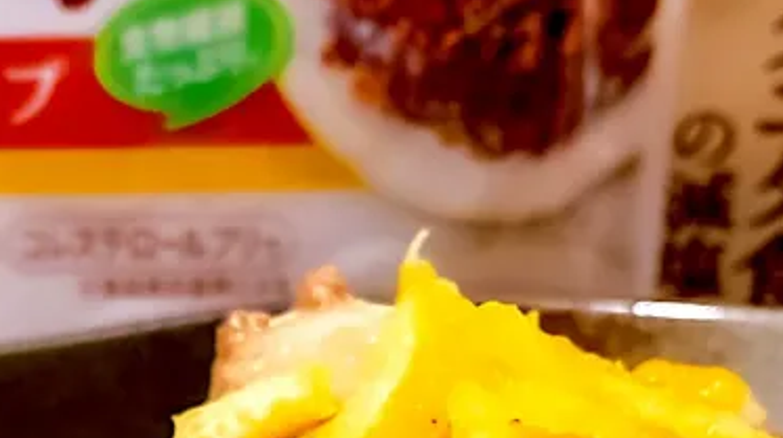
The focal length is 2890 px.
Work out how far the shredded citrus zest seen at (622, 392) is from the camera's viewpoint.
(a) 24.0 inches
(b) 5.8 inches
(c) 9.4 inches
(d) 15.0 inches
(c)
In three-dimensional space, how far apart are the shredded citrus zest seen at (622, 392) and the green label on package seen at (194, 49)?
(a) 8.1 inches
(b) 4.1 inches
(b)
